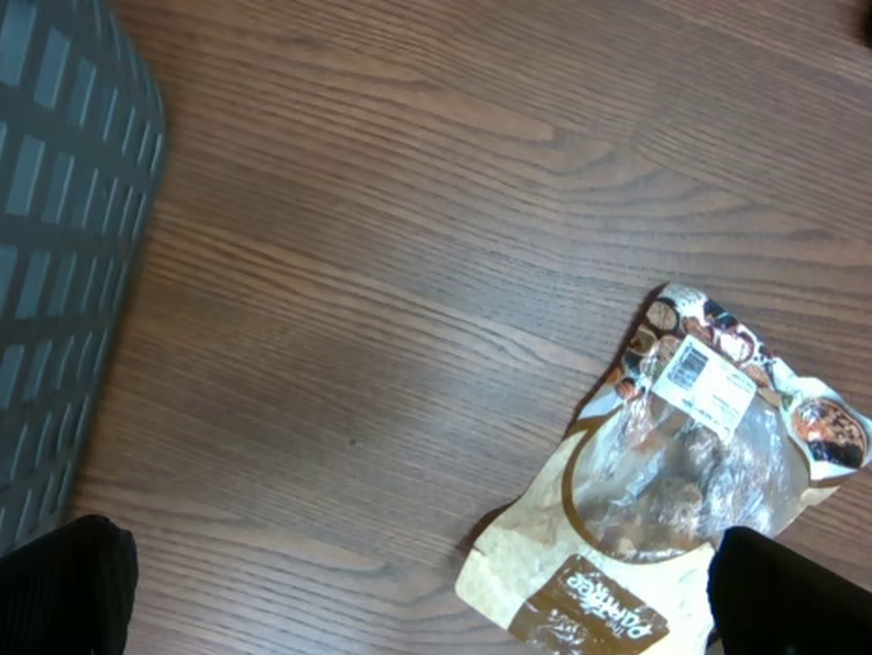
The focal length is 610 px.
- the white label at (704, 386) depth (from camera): 13.6 inches
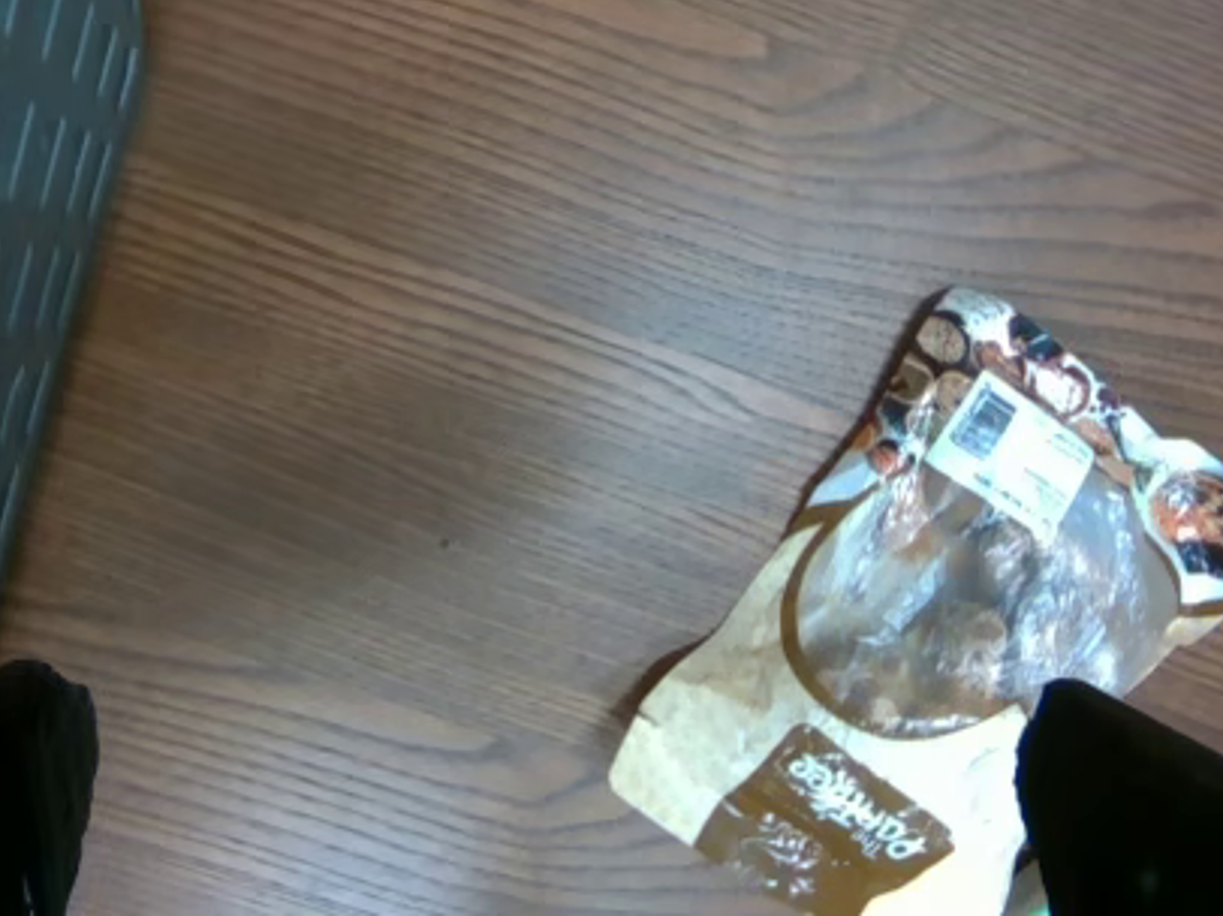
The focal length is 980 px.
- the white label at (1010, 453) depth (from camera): 13.6 inches
